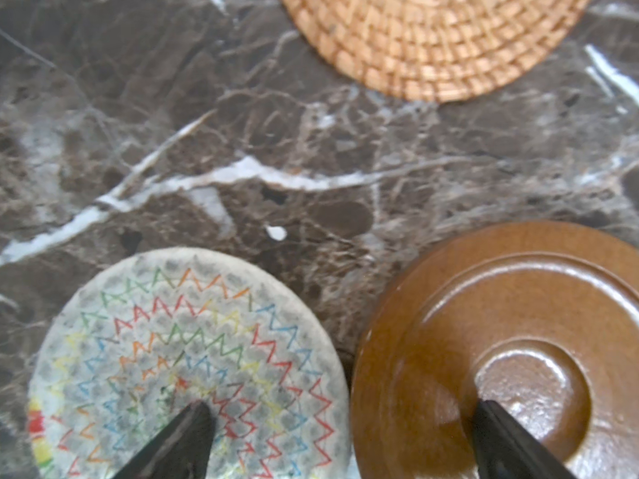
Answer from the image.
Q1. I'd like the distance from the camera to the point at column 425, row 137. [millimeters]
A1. 97 mm.

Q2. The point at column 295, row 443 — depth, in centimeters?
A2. The camera is 9.5 cm from the point at column 295, row 443.

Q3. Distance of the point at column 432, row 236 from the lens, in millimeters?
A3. Around 97 mm.

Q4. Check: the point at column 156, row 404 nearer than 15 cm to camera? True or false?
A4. True.

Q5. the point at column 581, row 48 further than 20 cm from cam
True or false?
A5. False.

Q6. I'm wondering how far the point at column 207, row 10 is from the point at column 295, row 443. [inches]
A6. About 5.2 in apart.

